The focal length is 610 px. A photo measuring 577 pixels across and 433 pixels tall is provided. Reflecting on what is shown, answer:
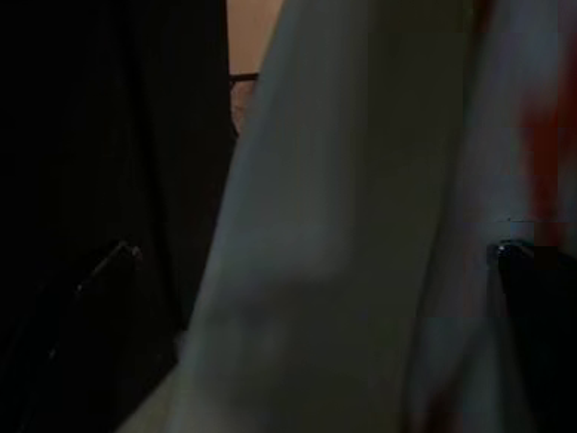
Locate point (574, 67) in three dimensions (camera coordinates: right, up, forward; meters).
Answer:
(0.048, 0.025, 0.101)

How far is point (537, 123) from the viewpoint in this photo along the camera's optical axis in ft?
0.342

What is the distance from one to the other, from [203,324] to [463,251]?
4.9 cm

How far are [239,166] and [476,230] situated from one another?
0.045 metres

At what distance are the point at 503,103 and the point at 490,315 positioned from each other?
0.038 metres

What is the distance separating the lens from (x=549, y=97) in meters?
0.103

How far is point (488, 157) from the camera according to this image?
0.355ft

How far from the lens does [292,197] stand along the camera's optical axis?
0.109 meters

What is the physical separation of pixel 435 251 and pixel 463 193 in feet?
0.040

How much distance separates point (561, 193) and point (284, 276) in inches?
2.01

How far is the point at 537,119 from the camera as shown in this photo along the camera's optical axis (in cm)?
10.4

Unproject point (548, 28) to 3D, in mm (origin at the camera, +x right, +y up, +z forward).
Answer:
(43, 31, 100)

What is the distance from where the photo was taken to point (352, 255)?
11.3cm

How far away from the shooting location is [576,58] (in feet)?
0.329

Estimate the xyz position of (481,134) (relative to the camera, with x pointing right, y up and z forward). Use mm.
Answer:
(34, 15, 107)

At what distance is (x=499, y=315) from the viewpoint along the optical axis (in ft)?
0.357

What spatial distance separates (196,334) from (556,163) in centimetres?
7.0

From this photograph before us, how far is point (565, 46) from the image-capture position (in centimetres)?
10.0
